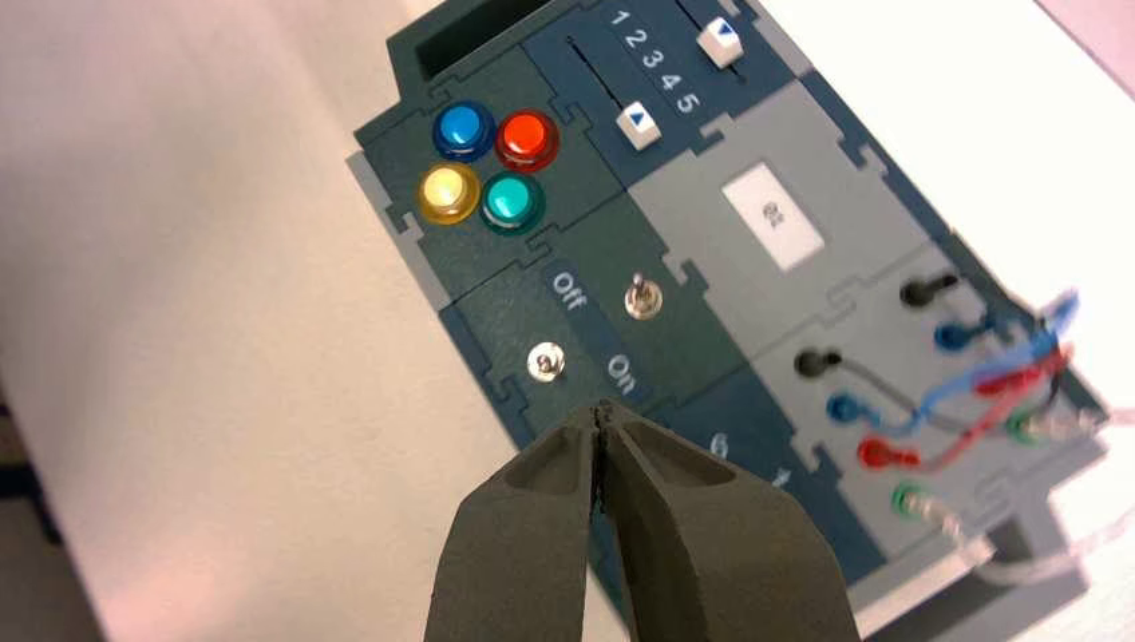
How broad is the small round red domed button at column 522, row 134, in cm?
3.2cm.
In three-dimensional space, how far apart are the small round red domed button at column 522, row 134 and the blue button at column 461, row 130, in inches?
1.3in.
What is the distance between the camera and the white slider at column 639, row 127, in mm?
268mm.
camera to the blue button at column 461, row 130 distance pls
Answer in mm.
287mm.
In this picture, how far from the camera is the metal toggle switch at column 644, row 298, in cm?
26.8cm.
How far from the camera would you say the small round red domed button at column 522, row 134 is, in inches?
11.1in.
